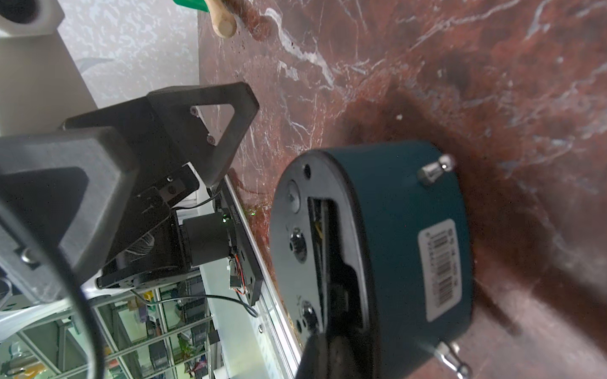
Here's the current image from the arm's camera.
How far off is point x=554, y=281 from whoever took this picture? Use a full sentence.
Point x=554, y=281 appears at a camera distance of 8.3cm.
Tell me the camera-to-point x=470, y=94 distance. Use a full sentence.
From the lens, point x=470, y=94 is about 9.7cm away.
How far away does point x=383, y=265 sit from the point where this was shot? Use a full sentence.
In camera coordinates, point x=383, y=265 has a depth of 8.4cm.
